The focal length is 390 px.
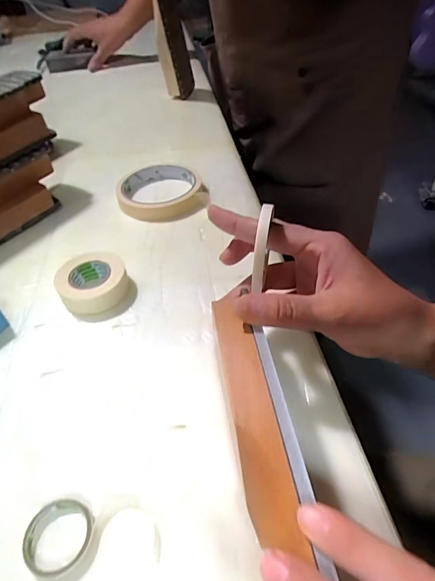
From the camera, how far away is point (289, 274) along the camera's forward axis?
0.907 ft

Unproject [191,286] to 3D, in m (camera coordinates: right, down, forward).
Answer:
(-0.022, -0.003, 0.329)

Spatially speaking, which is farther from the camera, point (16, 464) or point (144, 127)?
point (144, 127)

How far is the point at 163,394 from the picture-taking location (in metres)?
0.26

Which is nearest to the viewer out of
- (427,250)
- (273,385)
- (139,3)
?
(273,385)

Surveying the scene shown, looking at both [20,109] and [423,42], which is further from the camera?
[423,42]

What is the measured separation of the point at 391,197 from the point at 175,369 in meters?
1.56

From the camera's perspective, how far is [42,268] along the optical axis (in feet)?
1.16

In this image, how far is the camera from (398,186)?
155.1 centimetres

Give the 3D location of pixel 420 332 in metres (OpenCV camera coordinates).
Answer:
(0.117, 0.024, 0.223)

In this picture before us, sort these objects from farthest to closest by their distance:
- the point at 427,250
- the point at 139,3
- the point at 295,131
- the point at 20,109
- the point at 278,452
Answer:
the point at 427,250
the point at 139,3
the point at 295,131
the point at 20,109
the point at 278,452

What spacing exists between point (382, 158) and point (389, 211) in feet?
3.40

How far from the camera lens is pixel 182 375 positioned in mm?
268

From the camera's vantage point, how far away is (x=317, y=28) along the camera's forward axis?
1.740 feet

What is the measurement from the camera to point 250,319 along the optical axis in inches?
8.84

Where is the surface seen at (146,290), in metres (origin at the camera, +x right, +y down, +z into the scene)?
(-0.060, 0.000, 0.331)

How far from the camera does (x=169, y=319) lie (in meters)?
0.31

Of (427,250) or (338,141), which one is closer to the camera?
(338,141)

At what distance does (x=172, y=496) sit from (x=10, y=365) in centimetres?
15.4

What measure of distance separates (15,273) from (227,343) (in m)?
0.24

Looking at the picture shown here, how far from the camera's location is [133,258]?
35.7cm

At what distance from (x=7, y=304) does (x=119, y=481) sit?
0.18m

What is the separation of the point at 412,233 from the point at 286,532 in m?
1.64
